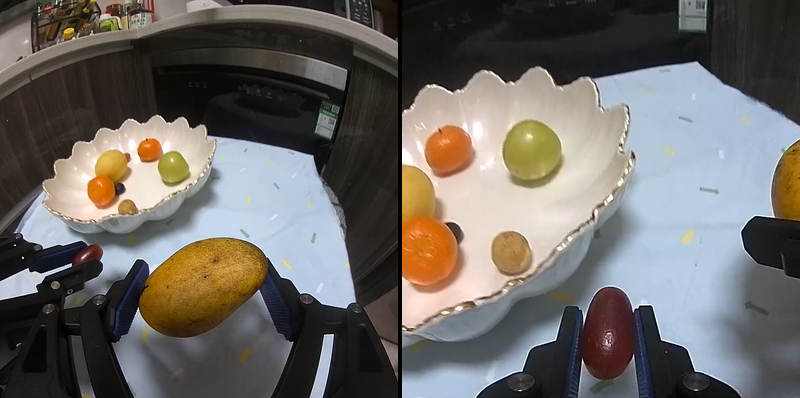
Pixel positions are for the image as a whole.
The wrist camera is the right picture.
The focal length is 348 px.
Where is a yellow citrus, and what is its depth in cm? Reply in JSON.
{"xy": [402, 197], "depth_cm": 21.4}
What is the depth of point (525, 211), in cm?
25.8
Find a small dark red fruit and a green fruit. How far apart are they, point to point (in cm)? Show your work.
Small dark red fruit: pixel (609, 341), depth ≈ 10.8 cm
Green fruit: pixel (533, 150), depth ≈ 25.5 cm
Gap in the image plane ≈ 11.1 cm
Depth gap = 25.5 − 10.8 = 14.7 cm
Distance = √(gap in the image plane² + depth gap²) = √(11.1² + 14.7²) = 18.4 cm
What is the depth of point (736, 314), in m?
0.192
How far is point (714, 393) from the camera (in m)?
0.072
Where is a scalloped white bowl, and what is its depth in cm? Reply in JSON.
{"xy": [612, 194], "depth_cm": 18.0}
